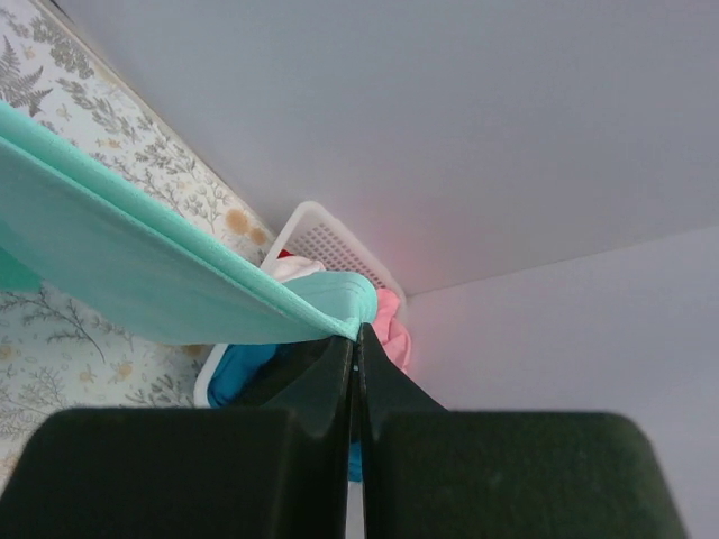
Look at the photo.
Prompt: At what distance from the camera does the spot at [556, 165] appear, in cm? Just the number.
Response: 49.9

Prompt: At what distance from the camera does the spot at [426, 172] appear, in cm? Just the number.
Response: 56.7

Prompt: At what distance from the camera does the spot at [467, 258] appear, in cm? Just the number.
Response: 65.8

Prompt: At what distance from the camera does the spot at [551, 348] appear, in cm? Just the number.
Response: 53.4

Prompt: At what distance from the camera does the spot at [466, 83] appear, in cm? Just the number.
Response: 46.6

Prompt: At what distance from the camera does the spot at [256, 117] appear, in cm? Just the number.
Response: 58.9

